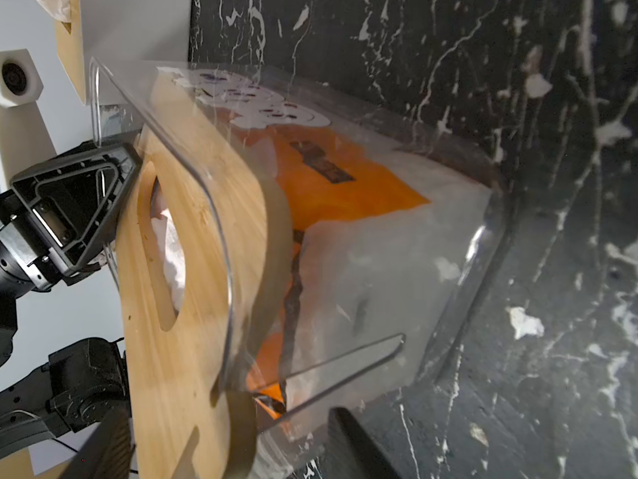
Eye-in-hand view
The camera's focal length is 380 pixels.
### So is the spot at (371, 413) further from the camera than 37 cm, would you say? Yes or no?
no

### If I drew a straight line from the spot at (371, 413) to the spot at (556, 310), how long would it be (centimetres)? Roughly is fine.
11 cm

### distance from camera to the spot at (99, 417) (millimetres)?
402 mm

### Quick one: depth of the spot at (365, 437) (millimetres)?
88 mm

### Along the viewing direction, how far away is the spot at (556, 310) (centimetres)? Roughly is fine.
15 cm

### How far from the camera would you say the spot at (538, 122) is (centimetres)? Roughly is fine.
14 cm

